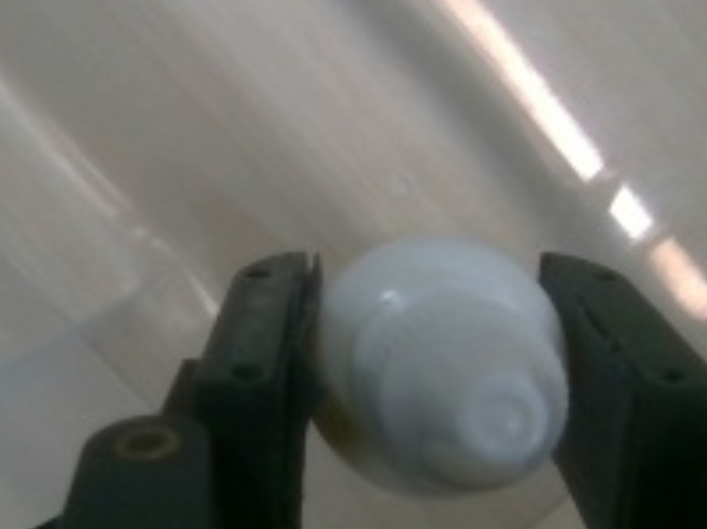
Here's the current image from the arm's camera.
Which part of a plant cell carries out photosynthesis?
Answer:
The chloroplast
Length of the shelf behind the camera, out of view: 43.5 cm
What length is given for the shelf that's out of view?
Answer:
43.5 cm
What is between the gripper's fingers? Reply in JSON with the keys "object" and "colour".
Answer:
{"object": "bottle-like object with a cap", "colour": "white"}
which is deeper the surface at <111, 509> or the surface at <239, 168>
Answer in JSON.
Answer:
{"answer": "surface at <239, 168>"}
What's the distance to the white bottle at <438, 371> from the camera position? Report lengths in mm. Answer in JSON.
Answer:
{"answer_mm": 77}
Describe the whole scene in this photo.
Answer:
A white, rounded object with a narrower capped end, like a small bottle, sits between two black gripper fingers. Behind it is a pale greyish-beige surface with a faint streaky grain. Shiny, transparent-looking material catches bright streaks of light, and the image is slightly blurry.
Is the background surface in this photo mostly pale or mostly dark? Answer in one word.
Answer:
Pale
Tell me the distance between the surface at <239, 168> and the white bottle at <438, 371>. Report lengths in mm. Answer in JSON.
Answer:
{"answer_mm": 90}
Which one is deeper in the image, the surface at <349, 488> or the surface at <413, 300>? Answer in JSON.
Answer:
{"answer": "surface at <349, 488>"}
